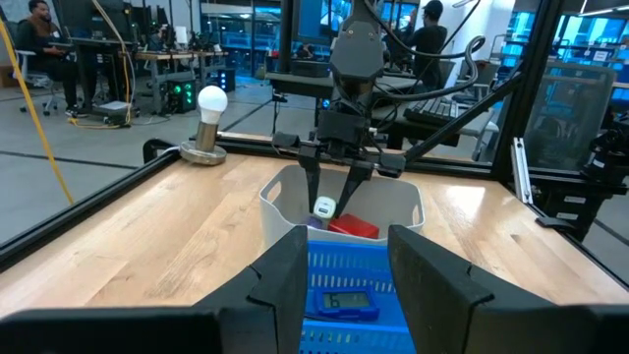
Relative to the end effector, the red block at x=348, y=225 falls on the right.
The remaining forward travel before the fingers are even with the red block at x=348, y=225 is 28.8 cm.
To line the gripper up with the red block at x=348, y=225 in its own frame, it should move 3.1 cm right and 14.9 cm down.
